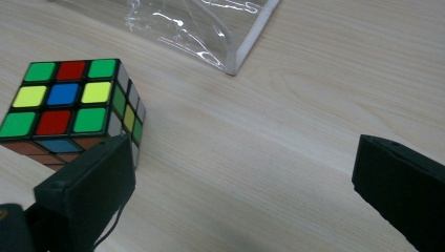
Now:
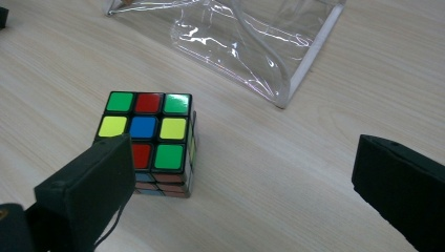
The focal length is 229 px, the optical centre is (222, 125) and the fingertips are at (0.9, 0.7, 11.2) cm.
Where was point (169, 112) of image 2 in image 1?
[93, 78]
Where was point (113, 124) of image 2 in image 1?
[31, 94]
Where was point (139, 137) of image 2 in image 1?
[58, 103]
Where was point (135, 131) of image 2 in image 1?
[55, 99]
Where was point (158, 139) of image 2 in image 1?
[80, 104]
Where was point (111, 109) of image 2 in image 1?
[30, 80]
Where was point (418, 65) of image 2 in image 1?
[369, 24]
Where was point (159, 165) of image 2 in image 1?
[78, 129]
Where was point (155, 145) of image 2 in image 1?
[76, 110]
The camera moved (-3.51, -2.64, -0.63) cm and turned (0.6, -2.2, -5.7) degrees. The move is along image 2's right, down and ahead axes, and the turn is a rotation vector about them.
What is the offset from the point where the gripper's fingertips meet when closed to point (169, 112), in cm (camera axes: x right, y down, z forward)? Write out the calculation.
Same point in image 1: (93, 78)
Lens distortion: small
Corrected for the turn = (93, 78) rotated by (-0.6, 2.2, 5.7) degrees = (110, 70)
Disparity in x = 110 - 169 = -59 px
Pixels from centre = 110 - 222 = -112 px
Depth = (focal length × move right - pixels from centre × move ahead) / disparity = (229 × (-3.51) - (-112) × (-0.63)) / (-59) = (-803.79 - 70.56) / (-59) = -874.35 / (-59) = 14.8 cm
Right of the camera = (x - centre x) × depth / focal length = (169 - 222) × 14.8 / 229 = -3.4 cm
Down from the camera = (y - centre y) × depth / focal length = (112 - 125) × 14.8 / 229 = -0.8 cm
From the fingertips = (right, down, depth) - fingertips = (-3.4, -0.8, 14.8) - (0.9, 0.7, 11.2) = (-4.3, -1.5, 3.6) cm
Between the fingers? no
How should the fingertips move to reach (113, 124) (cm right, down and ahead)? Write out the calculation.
Same point in image 1: (31, 94)
Lens distortion: small
Corrected for the turn = (31, 94) rotated by (-0.6, 2.2, 5.7) degrees = (49, 80)
Disparity in x = 49 - 113 = -64 px
Pixels from centre = 49 - 222 = -173 px
Depth = (focal length × move right - pixels from centre × move ahead) / disparity = (229 × (-3.51) - (-173) × (-0.63)) / (-64) = (-803.79 - 108.99) / (-64) = -912.78 / (-64) = 14.3 cm
Right of the camera = (x - centre x) × depth / focal length = (113 - 222) × 14.3 / 229 = -6.8 cm
Down from the camera = (y - centre y) × depth / focal length = (124 - 125) × 14.3 / 229 = -0.1 cm
From the fingertips = (right, down, depth) - fingertips = (-6.8, -0.1, 14.3) - (0.9, 0.7, 11.2) = (-7.7, -0.8, 3.1) cm
Between the fingers? no
